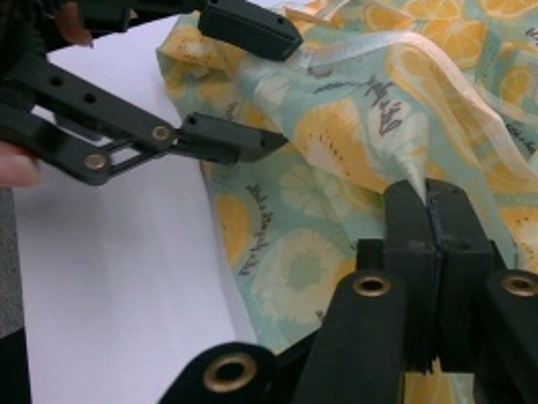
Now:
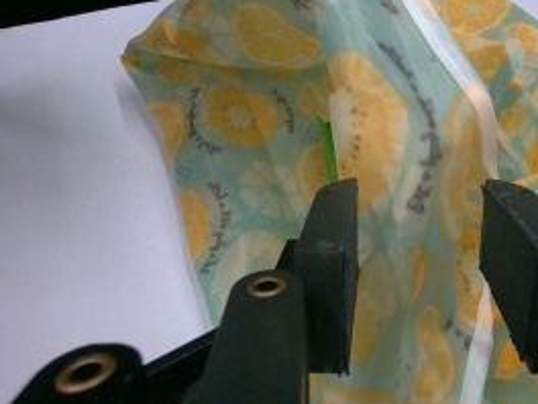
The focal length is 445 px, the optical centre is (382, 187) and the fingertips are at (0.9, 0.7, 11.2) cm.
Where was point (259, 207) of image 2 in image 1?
[301, 207]
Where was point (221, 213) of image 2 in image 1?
[261, 215]
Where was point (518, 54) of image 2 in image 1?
out of view
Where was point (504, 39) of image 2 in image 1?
out of view
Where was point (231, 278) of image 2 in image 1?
[274, 277]
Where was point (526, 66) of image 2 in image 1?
out of view
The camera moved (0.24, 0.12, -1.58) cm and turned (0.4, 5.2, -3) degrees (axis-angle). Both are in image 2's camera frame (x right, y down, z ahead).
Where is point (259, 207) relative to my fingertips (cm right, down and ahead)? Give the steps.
In image 1: (301, 207)
Lens distortion: small
Without the rotation = (301, 207) rotated by (-0.4, -5.2, 3) degrees = (257, 205)
Parallax in x = 257 - 259 = -2 px, too small to triangulate
Depth ≈ 23.2 cm
Right of the camera = (x - centre x) * depth / focal length = (259 - 382) * 23.2 / 445 = -6.4 cm
Down from the camera = (y - centre y) * depth / focal length = (207 - 187) * 23.2 / 445 = 1.0 cm
From the fingertips = (right, down, depth) - fingertips = (-6.4, 1.0, 23.2) - (0.9, 0.7, 11.2) = (-7.3, 0.3, 12.0) cm
Between the fingers? no
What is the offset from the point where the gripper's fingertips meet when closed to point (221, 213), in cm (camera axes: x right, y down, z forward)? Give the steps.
In image 1: (261, 215)
Lens distortion: small
Without the rotation = (261, 215) rotated by (-0.4, -5.2, 3) degrees = (215, 211)
Parallax in x = 215 - 221 = -6 px, too small to triangulate
Depth ≈ 23.0 cm
Right of the camera = (x - centre x) * depth / focal length = (221 - 382) * 23.0 / 445 = -8.3 cm
Down from the camera = (y - centre y) * depth / focal length = (213 - 187) * 23.0 / 445 = 1.3 cm
From the fingertips = (right, down, depth) - fingertips = (-8.3, 1.3, 23.0) - (0.9, 0.7, 11.2) = (-9.2, 0.6, 11.8) cm
Between the fingers? no
